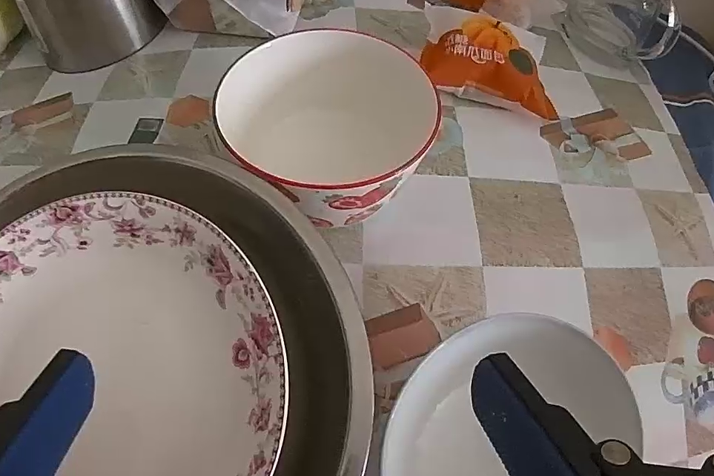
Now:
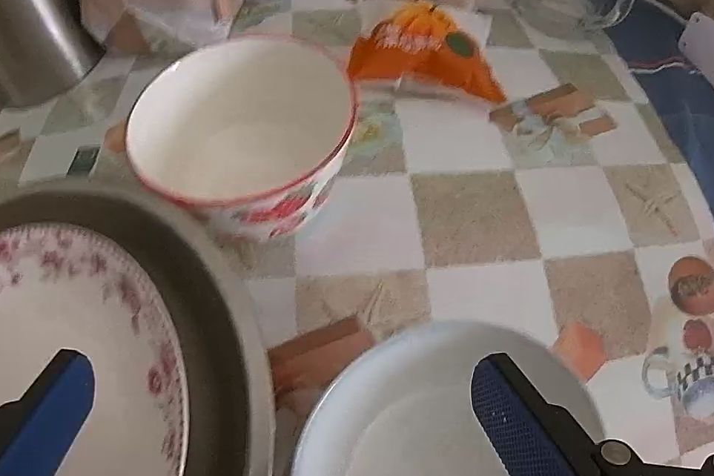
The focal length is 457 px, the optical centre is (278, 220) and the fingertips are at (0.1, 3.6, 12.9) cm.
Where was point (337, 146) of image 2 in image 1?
[425, 145]
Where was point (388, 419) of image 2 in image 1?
[455, 401]
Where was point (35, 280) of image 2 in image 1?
[106, 247]
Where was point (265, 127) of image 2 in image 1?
[347, 117]
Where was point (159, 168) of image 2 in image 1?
[248, 146]
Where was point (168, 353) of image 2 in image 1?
[264, 326]
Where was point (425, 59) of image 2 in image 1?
[490, 71]
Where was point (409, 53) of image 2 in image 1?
[476, 63]
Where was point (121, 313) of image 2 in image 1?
[205, 285]
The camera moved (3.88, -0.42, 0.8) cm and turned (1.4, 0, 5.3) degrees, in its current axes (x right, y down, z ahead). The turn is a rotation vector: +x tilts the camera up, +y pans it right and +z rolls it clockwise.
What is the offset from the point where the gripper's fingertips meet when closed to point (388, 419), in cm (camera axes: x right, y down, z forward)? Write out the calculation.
Same point in image 1: (455, 401)
Lens distortion: too large to triangulate
Depth by eye ≈ 16.2 cm
Right of the camera ≈ 4.3 cm
Down from the camera ≈ 7.7 cm
Offset = (right, down, depth) − fingertips = (4.3, 7.7, 16.2) − (0.1, 3.6, 12.9) = (4.2, 4.1, 3.3) cm
If I closed now, would that point be between the fingertips? no
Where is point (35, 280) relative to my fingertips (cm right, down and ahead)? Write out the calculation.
Same point in image 1: (106, 247)
Lens distortion: too large to triangulate
Depth by eye ≈ 20.4 cm
Right of the camera ≈ -12.2 cm
Down from the camera ≈ 3.0 cm
Offset = (right, down, depth) − fingertips = (-12.2, 3.0, 20.4) − (0.1, 3.6, 12.9) = (-12.3, -0.6, 7.5) cm
If I closed now, would that point be between the fingertips? no
